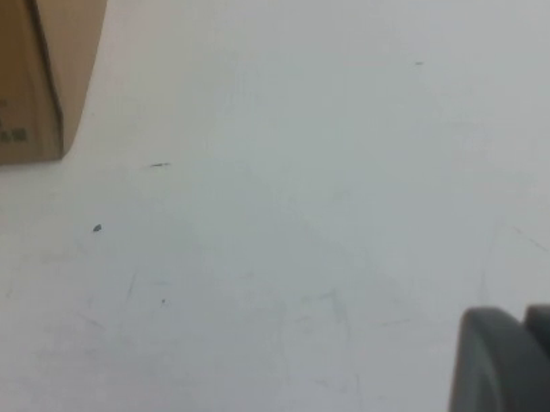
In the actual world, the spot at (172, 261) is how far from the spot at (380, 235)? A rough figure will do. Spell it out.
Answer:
Eight centimetres.
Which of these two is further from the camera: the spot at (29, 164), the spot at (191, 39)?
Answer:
The spot at (191, 39).
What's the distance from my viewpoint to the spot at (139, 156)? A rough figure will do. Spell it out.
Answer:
Thirty-eight centimetres.
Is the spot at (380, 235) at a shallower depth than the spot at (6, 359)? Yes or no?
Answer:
No.
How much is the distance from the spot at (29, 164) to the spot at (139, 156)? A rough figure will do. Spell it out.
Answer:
Five centimetres.
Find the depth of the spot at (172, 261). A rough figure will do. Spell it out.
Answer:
Thirty-two centimetres.
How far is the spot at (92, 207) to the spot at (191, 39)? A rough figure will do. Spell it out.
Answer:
Fifteen centimetres.
